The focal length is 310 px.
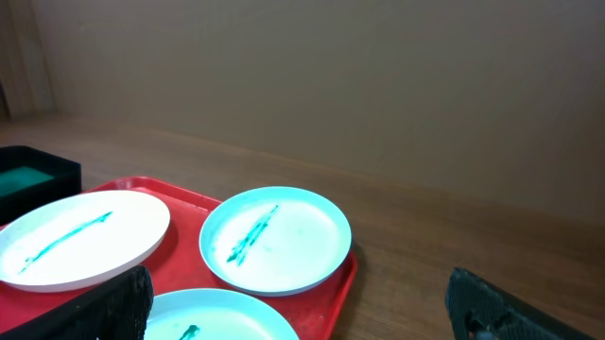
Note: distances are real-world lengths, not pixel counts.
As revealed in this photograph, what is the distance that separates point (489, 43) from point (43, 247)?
67.8cm

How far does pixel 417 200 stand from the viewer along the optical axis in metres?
0.542

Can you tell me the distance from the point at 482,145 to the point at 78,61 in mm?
972

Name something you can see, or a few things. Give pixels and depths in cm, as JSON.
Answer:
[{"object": "white plate", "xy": [81, 235], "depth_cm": 38.5}]

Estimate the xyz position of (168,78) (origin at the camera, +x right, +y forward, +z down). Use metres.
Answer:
(-0.308, 0.718, -0.212)

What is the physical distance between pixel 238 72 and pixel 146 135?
28.8cm

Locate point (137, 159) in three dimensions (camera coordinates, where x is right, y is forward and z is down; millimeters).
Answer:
(-326, 614, -20)

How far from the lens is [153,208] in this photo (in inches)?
16.98

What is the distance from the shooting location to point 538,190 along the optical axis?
530 mm

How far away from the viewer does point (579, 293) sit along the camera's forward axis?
364mm

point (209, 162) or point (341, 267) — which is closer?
point (341, 267)

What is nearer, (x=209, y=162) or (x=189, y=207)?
(x=189, y=207)

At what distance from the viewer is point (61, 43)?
79.8 cm

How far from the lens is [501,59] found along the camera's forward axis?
0.479 metres

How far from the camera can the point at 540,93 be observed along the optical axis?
0.478 metres

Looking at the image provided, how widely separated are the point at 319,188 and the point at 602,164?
0.453 meters

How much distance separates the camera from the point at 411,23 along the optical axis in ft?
1.653
